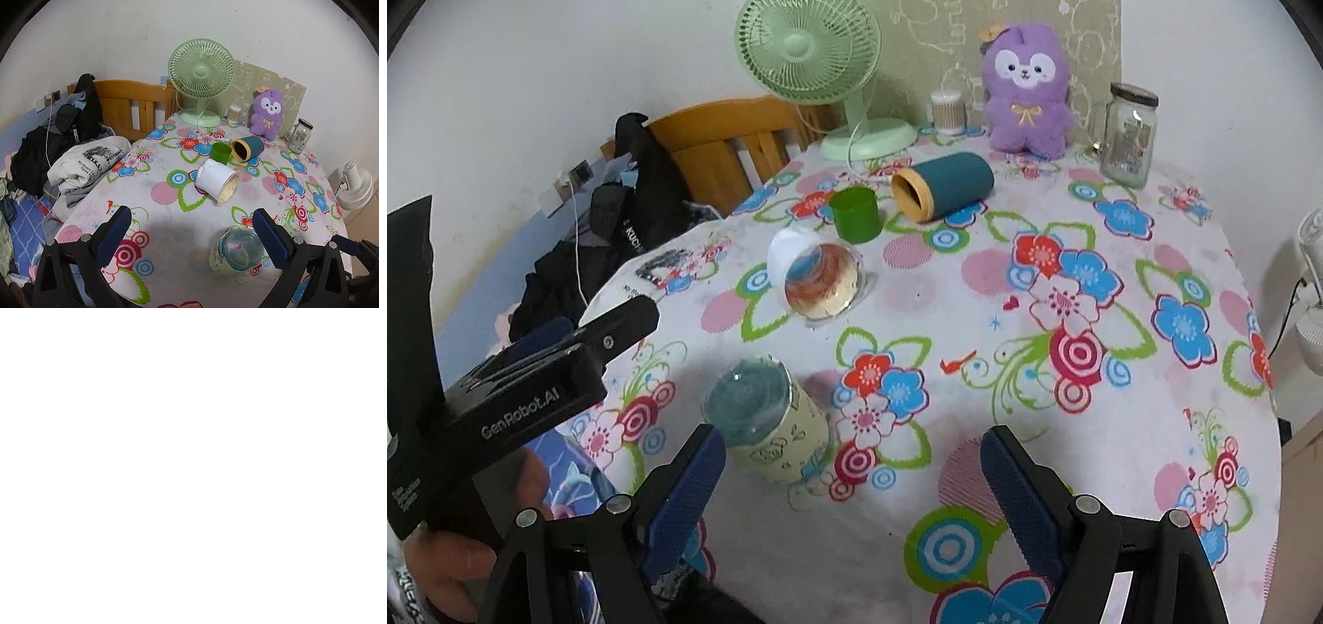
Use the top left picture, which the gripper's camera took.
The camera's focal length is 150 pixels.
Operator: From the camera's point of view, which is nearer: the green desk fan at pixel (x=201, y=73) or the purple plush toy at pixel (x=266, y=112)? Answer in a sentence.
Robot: Looking at the green desk fan at pixel (x=201, y=73) and the purple plush toy at pixel (x=266, y=112), the camera sits closer to the green desk fan.
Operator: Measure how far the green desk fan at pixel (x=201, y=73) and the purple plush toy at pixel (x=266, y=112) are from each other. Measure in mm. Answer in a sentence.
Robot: Measured point to point, the green desk fan at pixel (x=201, y=73) and the purple plush toy at pixel (x=266, y=112) are 305 mm apart.
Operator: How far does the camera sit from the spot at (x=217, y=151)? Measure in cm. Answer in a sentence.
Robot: The spot at (x=217, y=151) has a depth from the camera of 38.0 cm.
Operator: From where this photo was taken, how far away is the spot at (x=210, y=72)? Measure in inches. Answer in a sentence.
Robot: From the viewpoint of this photo, the spot at (x=210, y=72) is 15.1 in away.
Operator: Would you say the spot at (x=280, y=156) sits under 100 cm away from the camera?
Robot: Yes.
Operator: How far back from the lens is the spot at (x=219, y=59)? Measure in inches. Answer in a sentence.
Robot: Looking through the camera, the spot at (x=219, y=59) is about 14.0 in away.
